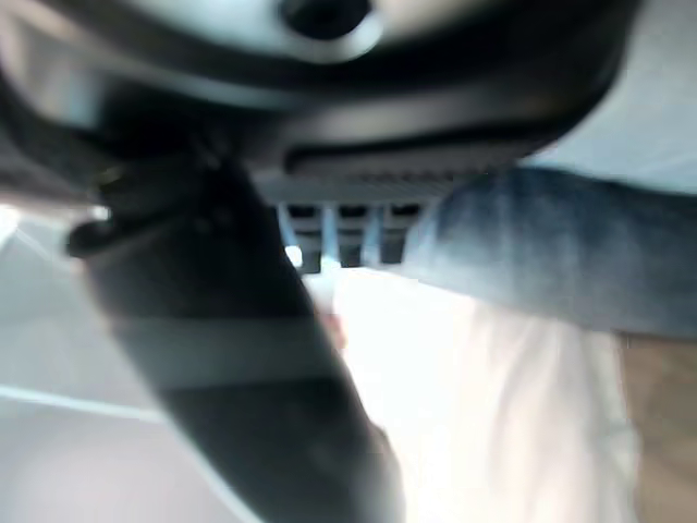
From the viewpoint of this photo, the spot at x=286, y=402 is 6.5 cm away.
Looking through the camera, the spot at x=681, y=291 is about 27.3 cm away.
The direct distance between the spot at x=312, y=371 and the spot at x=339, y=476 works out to 2.3 cm.
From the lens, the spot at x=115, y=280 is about 5.7 cm away.
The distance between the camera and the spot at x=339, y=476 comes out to 6.9 cm.
